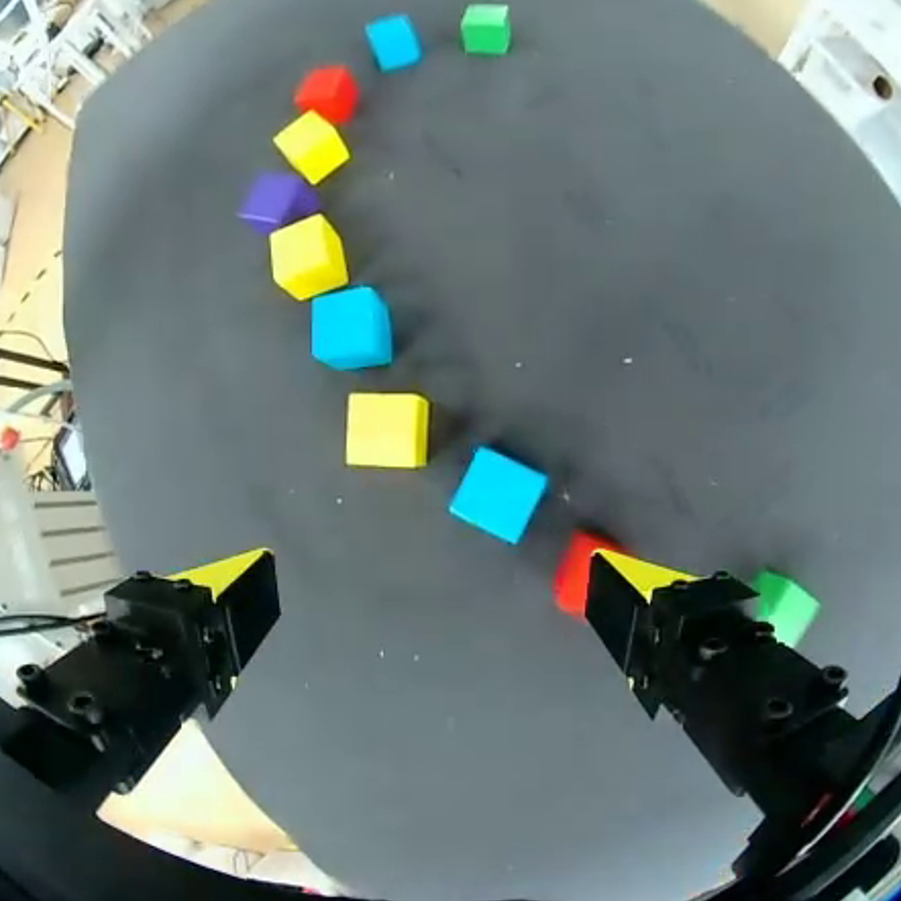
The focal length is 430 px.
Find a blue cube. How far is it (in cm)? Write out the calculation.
Position in the image: (500, 492)
Edge pixels: (463, 477), (533, 512)
Span in the image = √((533 − 463)² + (512 − 477)²) = 78 px
True span ≈ 3.1 cm
Distance from the camera = focal length × true span ÷ span in the image = 430 × 3.1 ÷ 78 = 17.1 cm
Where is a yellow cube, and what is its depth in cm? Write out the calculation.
Position in the image: (386, 420)
Edge pixels: (346, 428), (426, 432)
Span in the image = √((426 − 346)² + (432 − 428)²) = 80 px
True span ≈ 3.3 cm
Distance from the camera = focal length × true span ÷ span in the image = 430 × 3.3 ÷ 80 = 17.7 cm
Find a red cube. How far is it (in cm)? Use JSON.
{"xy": [327, 92], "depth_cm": 21.3}
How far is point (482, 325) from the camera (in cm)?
20.7
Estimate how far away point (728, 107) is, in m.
0.202
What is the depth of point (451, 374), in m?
0.206
